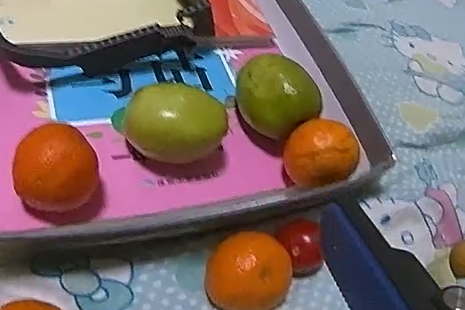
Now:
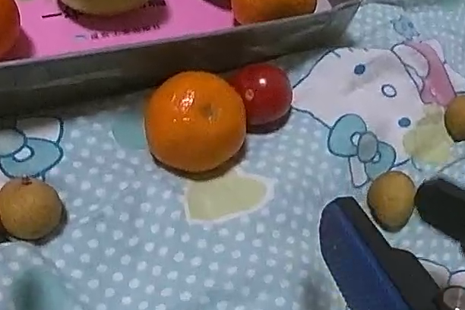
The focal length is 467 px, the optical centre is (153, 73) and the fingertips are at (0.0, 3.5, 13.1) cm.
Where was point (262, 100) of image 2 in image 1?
[305, 255]
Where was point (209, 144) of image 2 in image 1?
[261, 298]
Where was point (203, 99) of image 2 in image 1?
[262, 265]
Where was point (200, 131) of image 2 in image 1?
[256, 289]
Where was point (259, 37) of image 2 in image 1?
[308, 199]
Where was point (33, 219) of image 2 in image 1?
out of view
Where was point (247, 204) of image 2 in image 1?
out of view
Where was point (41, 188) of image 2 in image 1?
out of view
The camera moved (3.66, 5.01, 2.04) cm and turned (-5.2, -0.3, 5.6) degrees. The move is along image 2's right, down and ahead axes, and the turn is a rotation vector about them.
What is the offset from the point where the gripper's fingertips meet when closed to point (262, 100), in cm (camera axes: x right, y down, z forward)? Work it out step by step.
In image 1: (305, 255)
Lens distortion: too large to triangulate
Depth by eye ≈ 19.0 cm
Right of the camera = (x − centre x) × depth / focal length = (262 − 153) × 19.0 / 467 = 4.4 cm
Down from the camera = (y − centre y) × depth / focal length = (100 − 73) × 19.0 / 467 = 1.1 cm
Offset = (right, down, depth) − fingertips = (4.4, 1.1, 19.0) − (0.0, 3.5, 13.1) = (4.4, -2.4, 5.9) cm
Between the fingers? no
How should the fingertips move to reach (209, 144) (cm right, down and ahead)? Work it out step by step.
In image 1: (261, 298)
Lens distortion: too large to triangulate
Depth by eye ≈ 16.9 cm
Right of the camera = (x − centre x) × depth / focal length = (209 − 153) × 16.9 / 467 = 2.0 cm
Down from the camera = (y − centre y) × depth / focal length = (144 − 73) × 16.9 / 467 = 2.6 cm
Offset = (right, down, depth) − fingertips = (2.0, 2.6, 16.9) − (0.0, 3.5, 13.1) = (2.0, -0.9, 3.8) cm
Between the fingers? no
